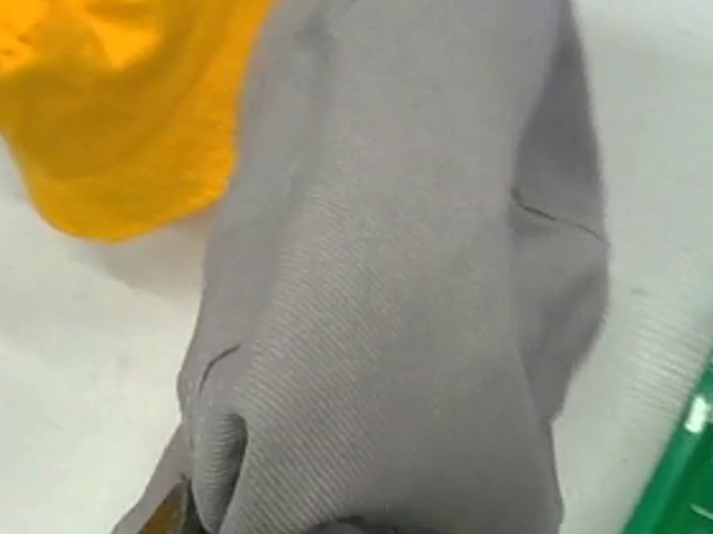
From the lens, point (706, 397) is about 0.402 meters away.
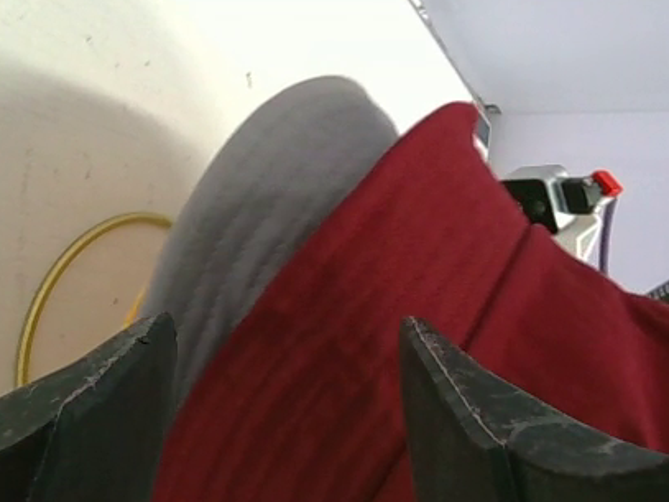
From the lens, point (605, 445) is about 0.076 meters away.
